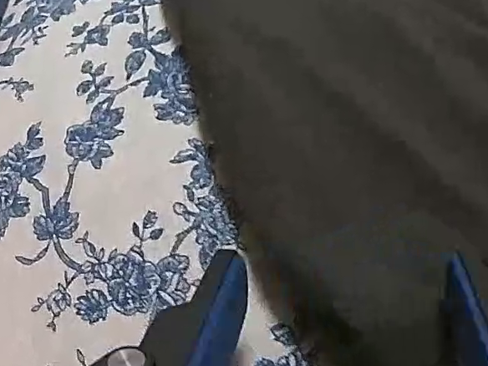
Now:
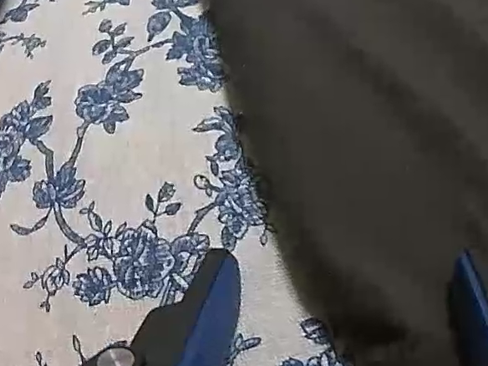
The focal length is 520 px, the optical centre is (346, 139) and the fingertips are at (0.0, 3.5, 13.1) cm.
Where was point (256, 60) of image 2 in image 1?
[225, 92]
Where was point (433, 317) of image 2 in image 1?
[398, 318]
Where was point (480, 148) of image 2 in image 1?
[425, 163]
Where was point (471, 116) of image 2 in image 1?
[418, 134]
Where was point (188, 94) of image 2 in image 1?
[164, 129]
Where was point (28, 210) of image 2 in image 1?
[30, 243]
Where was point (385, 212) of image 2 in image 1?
[339, 228]
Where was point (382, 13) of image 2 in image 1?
[340, 38]
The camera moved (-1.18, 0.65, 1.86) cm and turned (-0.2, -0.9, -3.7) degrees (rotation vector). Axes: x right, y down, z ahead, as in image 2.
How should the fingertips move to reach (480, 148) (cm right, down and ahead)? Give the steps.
In image 1: (425, 163)
Lens distortion: small
With the camera's turn undone = (425, 163) rotated by (0.2, 0.9, 3.7) degrees = (432, 167)
Disparity in x = 432 - 480 = -48 px
Pixels from centre = 432 - 346 = 86 px
Depth = (focal length × move right - pixels from centre × move ahead) / disparity = (520 × (-1.18) - 86 × 1.86) / (-48) = (-613.6 - 159.96) / (-48) = -773.56 / (-48) = 16.1 cm
Right of the camera ≈ 4.3 cm
Down from the camera ≈ 0.3 cm
Offset = (right, down, depth) - fingertips = (4.3, 0.3, 16.1) - (0.0, 3.5, 13.1) = (4.3, -3.2, 3.0) cm
Would closing now pinch that exact spot? no
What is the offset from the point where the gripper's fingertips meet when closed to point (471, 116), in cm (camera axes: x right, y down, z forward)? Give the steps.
In image 1: (418, 134)
Lens distortion: small
With the camera's turn undone = (418, 134) rotated by (0.2, 0.9, 3.7) degrees = (427, 137)
Disparity in x = 427 - 471 = -44 px
Pixels from centre = 427 - 346 = 81 px
Depth = (focal length × move right - pixels from centre × move ahead) / disparity = (520 × (-1.18) - 81 × 1.86) / (-44) = (-613.6 - 150.66) / (-44) = -764.26 / (-44) = 17.4 cm
Right of the camera = (x - centre x) × depth / focal length = (471 - 346) × 17.4 / 520 = 4.2 cm
Down from the camera = (y - centre y) × depth / focal length = (116 - 139) × 17.4 / 520 = -0.8 cm
Offset = (right, down, depth) - fingertips = (4.2, -0.8, 17.4) - (0.0, 3.5, 13.1) = (4.2, -4.3, 4.3) cm
Would closing now pinch that exact spot? no
